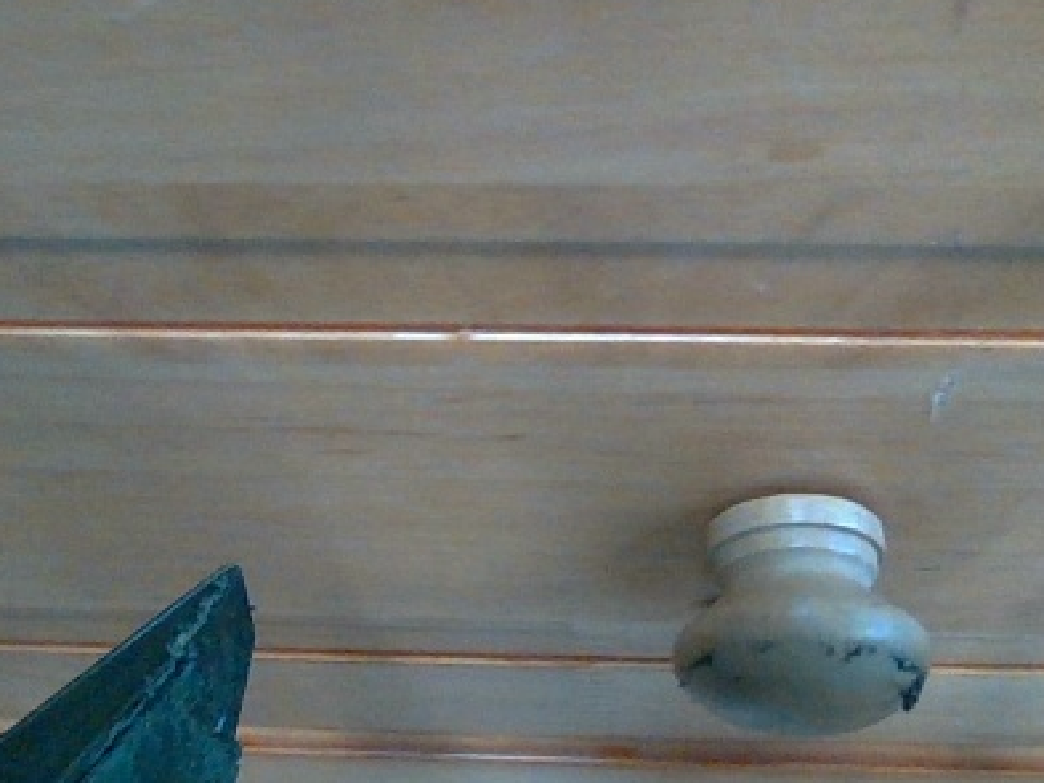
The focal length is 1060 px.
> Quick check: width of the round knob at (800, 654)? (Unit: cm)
1.8 cm.
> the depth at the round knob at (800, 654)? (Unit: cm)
9.1 cm.
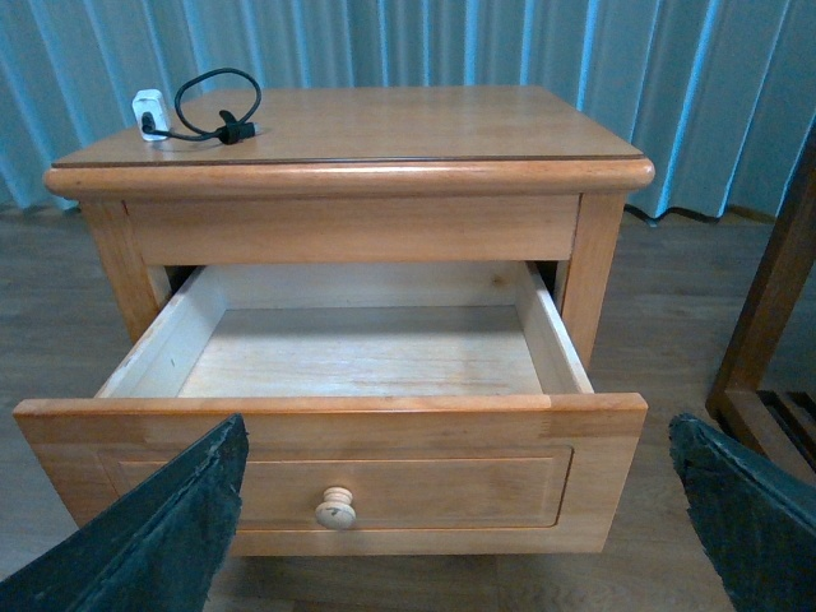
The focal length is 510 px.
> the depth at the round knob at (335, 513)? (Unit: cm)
30.7 cm.
